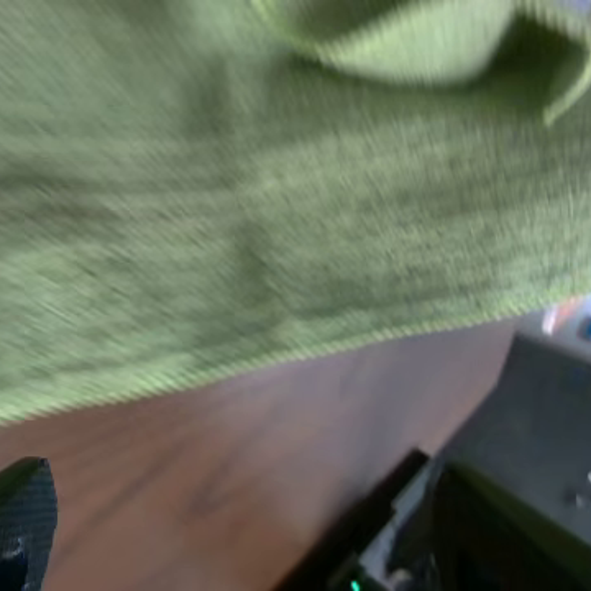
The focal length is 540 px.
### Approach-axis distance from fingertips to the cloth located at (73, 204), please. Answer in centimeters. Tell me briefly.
7 centimeters ahead.

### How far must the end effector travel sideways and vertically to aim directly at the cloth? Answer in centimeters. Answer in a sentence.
You'd go 4 centimeters left and 3 centimeters up.

